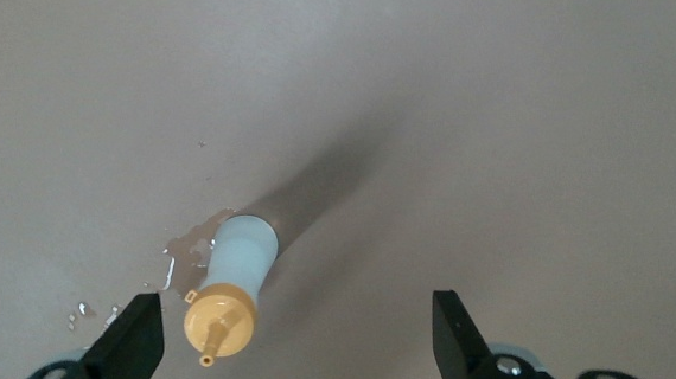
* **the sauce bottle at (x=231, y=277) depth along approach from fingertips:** 21.4 centimetres
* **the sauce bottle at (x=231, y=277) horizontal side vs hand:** Left
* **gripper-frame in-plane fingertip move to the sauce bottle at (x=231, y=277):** Left by 6.9 centimetres, then down by 8.9 centimetres
